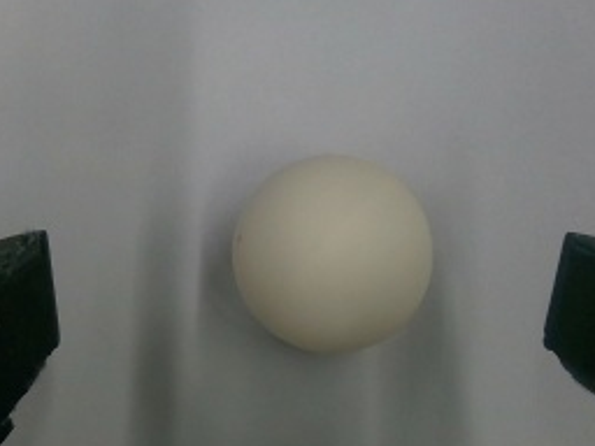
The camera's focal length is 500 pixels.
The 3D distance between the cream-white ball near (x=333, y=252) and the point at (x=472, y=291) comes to 5 centimetres.
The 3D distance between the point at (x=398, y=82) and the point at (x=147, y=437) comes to 11 centimetres.
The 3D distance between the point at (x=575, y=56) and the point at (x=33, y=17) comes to 14 centimetres.
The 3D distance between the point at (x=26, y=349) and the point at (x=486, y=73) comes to 12 centimetres.
